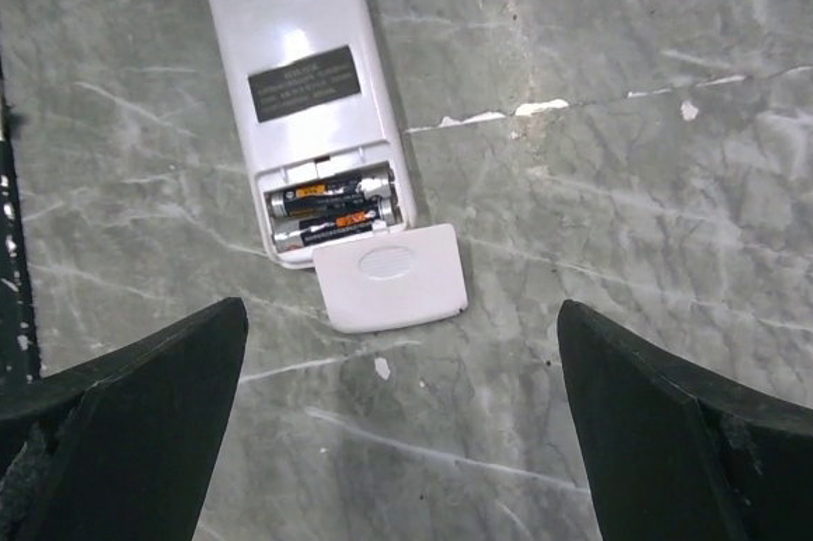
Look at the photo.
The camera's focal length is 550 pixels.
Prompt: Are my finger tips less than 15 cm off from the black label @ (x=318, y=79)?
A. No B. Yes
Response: B.

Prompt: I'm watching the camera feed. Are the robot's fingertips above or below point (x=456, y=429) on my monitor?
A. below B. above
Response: B.

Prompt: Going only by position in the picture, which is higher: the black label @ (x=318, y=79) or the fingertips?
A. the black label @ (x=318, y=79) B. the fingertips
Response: A.

